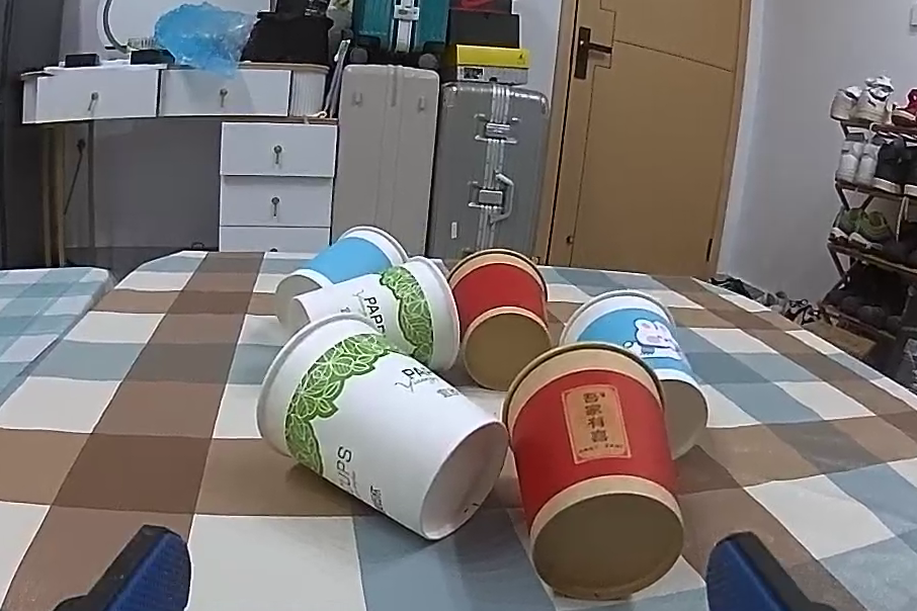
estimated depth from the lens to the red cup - 206 mm
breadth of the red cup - 59 mm
